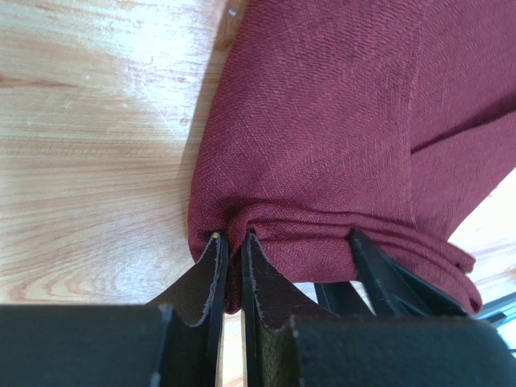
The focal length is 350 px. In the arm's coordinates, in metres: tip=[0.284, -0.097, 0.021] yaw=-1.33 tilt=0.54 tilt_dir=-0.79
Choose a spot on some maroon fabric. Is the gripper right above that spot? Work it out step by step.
Maroon fabric: at (388, 101)
Going straight down, the gripper lands at: (226, 228)
Error right in the image: about 0.085 m
Error up in the image: about 0.046 m
Image right, in the arm's axes = (cos(yaw), sin(yaw)) = (cos(-1.33), sin(-1.33)) = (0.238, -0.971)
Image up, in the arm's axes = (-sin(yaw), cos(yaw)) = (0.971, 0.238)
Move = error right * image right + error up * image up = 0.085 * (0.238, -0.971) + 0.046 * (0.971, 0.238) = (0.065, -0.072) m
Target = tip + move = (0.284, -0.097) + (0.065, -0.072) = (0.349, -0.169) m
Distance to move = sqrt(0.065^2 + (-0.072)^2) = 0.097 m
Lined up (within 0.02 m)? 0.097 >= 0.02, so no
